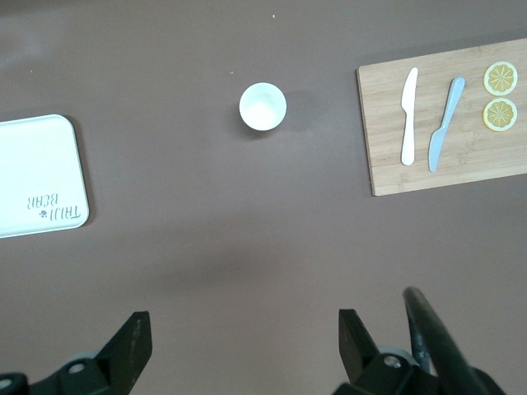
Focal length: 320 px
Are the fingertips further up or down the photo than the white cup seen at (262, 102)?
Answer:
down
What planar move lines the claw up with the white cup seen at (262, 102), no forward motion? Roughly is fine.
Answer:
right 0 inches, then up 7 inches
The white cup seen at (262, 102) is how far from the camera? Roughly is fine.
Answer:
22 inches
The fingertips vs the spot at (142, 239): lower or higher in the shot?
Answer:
lower
